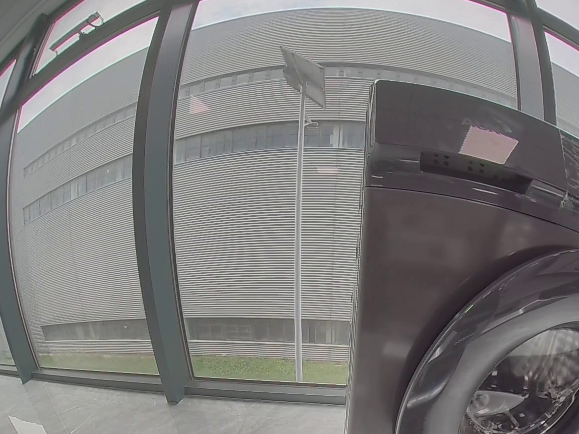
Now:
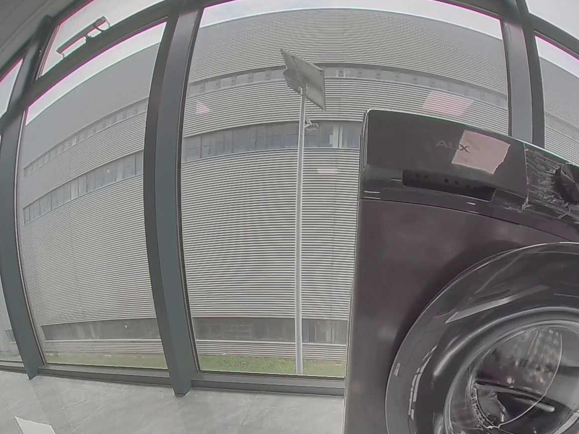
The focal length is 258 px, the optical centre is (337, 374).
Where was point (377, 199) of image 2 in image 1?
[386, 187]
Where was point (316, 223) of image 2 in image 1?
[316, 223]
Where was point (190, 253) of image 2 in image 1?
[186, 256]
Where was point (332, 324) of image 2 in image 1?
[333, 325]
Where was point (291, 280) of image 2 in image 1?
[291, 280]
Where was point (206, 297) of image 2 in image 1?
[203, 298]
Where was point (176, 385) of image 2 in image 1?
[168, 393]
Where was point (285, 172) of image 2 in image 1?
[283, 172]
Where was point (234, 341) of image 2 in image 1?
[229, 347]
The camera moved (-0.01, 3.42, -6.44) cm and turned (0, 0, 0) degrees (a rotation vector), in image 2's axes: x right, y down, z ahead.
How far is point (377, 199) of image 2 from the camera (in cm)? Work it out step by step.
Same point in image 1: (386, 187)
Lens distortion: too large to triangulate
Depth ≈ 27.8 cm
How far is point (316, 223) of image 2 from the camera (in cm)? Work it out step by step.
Same point in image 1: (316, 223)
Lens distortion: too large to triangulate
Depth ≈ 93.7 cm
